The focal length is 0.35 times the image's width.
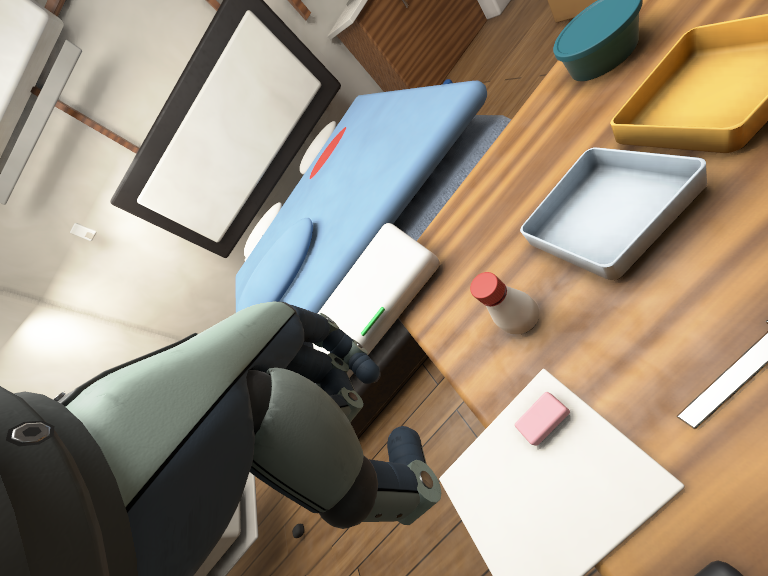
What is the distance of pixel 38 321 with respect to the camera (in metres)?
2.506

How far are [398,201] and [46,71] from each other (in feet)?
9.448

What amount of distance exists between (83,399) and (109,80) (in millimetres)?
3326

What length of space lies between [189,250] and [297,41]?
2100 mm

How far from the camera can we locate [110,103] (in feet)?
7.418

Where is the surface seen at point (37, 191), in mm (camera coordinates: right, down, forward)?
(-2733, -761, 2329)

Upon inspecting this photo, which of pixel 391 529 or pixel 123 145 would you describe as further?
pixel 123 145

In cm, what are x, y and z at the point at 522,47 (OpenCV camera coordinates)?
(92.0, -159.7, 196.0)

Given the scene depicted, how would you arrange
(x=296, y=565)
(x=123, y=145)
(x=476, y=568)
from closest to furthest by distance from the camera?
1. (x=476, y=568)
2. (x=296, y=565)
3. (x=123, y=145)

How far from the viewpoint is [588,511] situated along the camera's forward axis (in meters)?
0.251

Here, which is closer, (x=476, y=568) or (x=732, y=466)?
(x=732, y=466)

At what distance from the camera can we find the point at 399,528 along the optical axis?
1164 mm

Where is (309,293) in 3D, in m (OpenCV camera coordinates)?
(-0.294, 0.022, 1.165)

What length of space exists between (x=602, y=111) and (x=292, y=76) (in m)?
2.545

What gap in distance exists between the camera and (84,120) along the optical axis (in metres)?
2.191

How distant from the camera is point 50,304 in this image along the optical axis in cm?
270.2

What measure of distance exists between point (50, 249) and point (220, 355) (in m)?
3.750

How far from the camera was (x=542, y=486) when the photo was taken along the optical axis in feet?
0.918

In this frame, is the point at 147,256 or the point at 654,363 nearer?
the point at 654,363

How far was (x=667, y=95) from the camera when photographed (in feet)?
1.167

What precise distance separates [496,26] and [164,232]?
3.371 m

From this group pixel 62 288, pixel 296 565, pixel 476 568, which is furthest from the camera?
pixel 62 288

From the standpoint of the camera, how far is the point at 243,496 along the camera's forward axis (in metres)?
1.533
